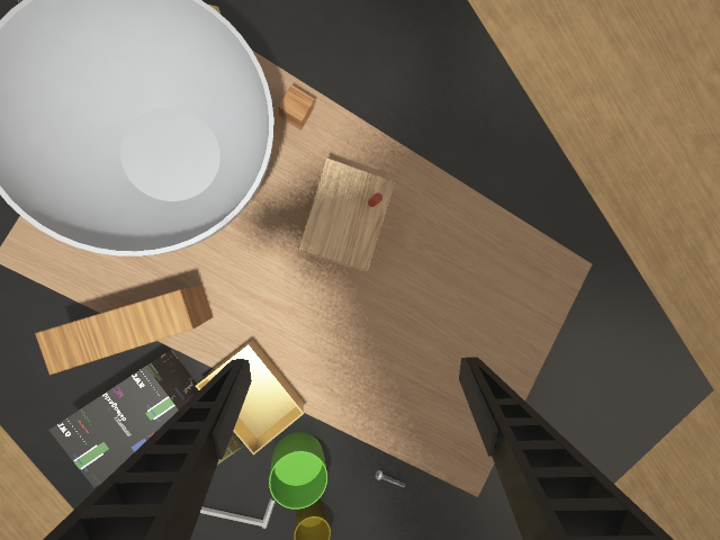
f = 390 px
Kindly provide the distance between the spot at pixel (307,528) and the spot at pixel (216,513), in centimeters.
10.8
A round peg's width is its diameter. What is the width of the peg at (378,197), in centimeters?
1.0
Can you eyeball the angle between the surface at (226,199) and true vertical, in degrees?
37
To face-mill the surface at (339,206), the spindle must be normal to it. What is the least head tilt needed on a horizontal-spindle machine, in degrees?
90
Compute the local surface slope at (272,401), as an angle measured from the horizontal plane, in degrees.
0
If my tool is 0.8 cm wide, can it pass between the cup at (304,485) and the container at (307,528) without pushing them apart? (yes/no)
yes
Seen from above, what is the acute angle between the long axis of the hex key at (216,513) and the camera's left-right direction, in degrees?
18
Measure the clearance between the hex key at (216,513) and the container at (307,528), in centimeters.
2.7
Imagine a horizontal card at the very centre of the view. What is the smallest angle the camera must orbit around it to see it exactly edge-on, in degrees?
80
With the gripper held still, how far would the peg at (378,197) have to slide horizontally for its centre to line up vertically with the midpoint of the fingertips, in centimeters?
12.7
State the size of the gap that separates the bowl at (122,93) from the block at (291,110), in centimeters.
3.8
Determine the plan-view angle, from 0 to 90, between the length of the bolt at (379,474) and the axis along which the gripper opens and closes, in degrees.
26
